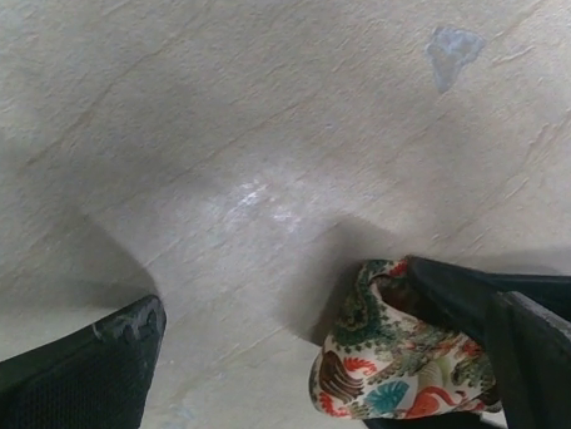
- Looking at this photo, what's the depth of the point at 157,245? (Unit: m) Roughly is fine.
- Maybe 0.15 m.
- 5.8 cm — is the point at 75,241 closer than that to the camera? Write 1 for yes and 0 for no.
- 0
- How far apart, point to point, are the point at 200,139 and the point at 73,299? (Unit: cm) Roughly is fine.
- Approximately 6 cm.
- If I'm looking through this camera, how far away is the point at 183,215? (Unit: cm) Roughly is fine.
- That's 15 cm.
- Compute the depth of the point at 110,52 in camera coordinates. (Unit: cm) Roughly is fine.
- 12 cm.
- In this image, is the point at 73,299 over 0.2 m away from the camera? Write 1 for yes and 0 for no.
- 0
